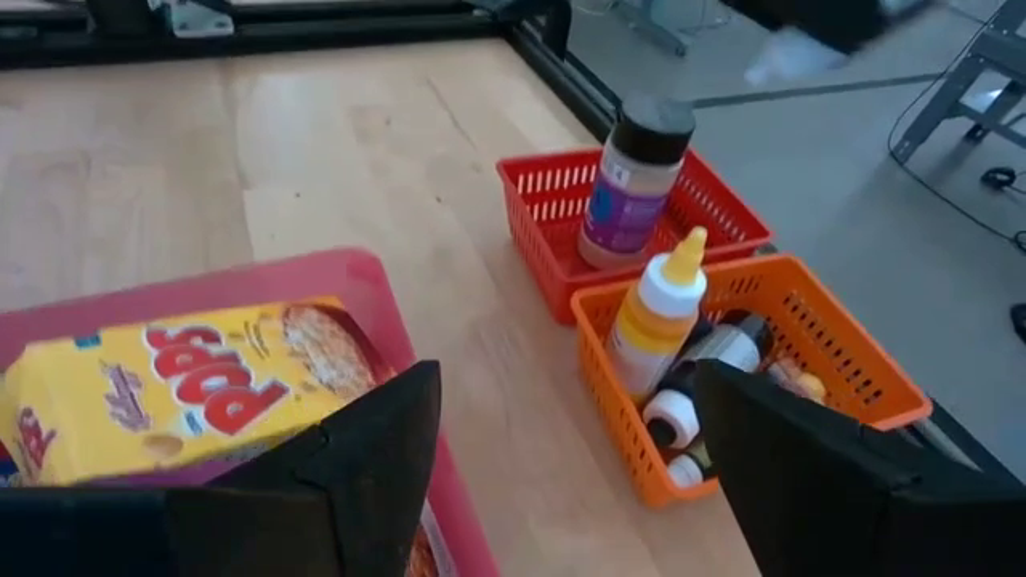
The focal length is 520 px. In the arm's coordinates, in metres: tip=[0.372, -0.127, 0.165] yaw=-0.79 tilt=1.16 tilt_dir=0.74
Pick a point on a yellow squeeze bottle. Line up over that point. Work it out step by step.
Yellow squeeze bottle: at (658, 313)
Where the gripper would land: below the picture
Error right in the picture: about 0.060 m
Error up in the picture: about 0.094 m
Picture right, in the arm's axes = (cos(yaw), sin(yaw)) = (cos(-0.79), sin(-0.79)) = (0.704, -0.710)
Picture up, in the arm's axes = (-sin(yaw), cos(yaw)) = (0.710, 0.704)
Move = error right * picture right + error up * picture up = 0.060 * (0.704, -0.710) + 0.094 * (0.710, 0.704) = (0.109, 0.024) m
New position = tip + move = (0.372, -0.127) + (0.109, 0.024) = (0.481, -0.103) m
Distance to move = sqrt(0.109^2 + 0.024^2) = 0.112 m
Lined up already (within 0.02 m)? 0.112 >= 0.02, so no
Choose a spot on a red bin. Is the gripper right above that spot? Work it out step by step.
Red bin: at (553, 199)
Where the gripper would land: below the picture
Error right in the picture: about 0.029 m
Error up in the picture: about 0.246 m
Picture right, in the arm's axes = (cos(yaw), sin(yaw)) = (cos(-0.79), sin(-0.79)) = (0.704, -0.710)
Picture up, in the arm's axes = (-sin(yaw), cos(yaw)) = (0.710, 0.704)
Move = error right * picture right + error up * picture up = 0.029 * (0.704, -0.710) + 0.246 * (0.710, 0.704) = (0.195, 0.153) m
New position = tip + move = (0.372, -0.127) + (0.195, 0.153) = (0.567, 0.026) m
Distance to move = sqrt(0.195^2 + 0.153^2) = 0.248 m
Lined up (within 0.02 m)? 0.248 >= 0.02, so no
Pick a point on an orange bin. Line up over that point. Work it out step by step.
Orange bin: at (828, 318)
Where the gripper would land: below the picture
Error right in the picture: about 0.179 m
Error up in the picture: about 0.135 m
Picture right, in the arm's axes = (cos(yaw), sin(yaw)) = (cos(-0.79), sin(-0.79)) = (0.704, -0.710)
Picture up, in the arm's axes = (-sin(yaw), cos(yaw)) = (0.710, 0.704)
Move = error right * picture right + error up * picture up = 0.179 * (0.704, -0.710) + 0.135 * (0.710, 0.704) = (0.222, -0.032) m
New position = tip + move = (0.372, -0.127) + (0.222, -0.032) = (0.594, -0.159) m
Distance to move = sqrt(0.222^2 + (-0.032)^2) = 0.224 m
Lined up already (within 0.02 m)? 0.224 >= 0.02, so no
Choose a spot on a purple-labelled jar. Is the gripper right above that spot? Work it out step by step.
Purple-labelled jar: at (634, 178)
Where the gripper would land: below the picture
Error right in the picture: about 0.064 m
Error up in the picture: about 0.195 m
Picture right, in the arm's axes = (cos(yaw), sin(yaw)) = (cos(-0.79), sin(-0.79)) = (0.704, -0.710)
Picture up, in the arm's axes = (-sin(yaw), cos(yaw)) = (0.710, 0.704)
Move = error right * picture right + error up * picture up = 0.064 * (0.704, -0.710) + 0.195 * (0.710, 0.704) = (0.184, 0.092) m
New position = tip + move = (0.372, -0.127) + (0.184, 0.092) = (0.556, -0.035) m
Distance to move = sqrt(0.184^2 + 0.092^2) = 0.206 m
Lined up (within 0.02 m)? 0.206 >= 0.02, so no
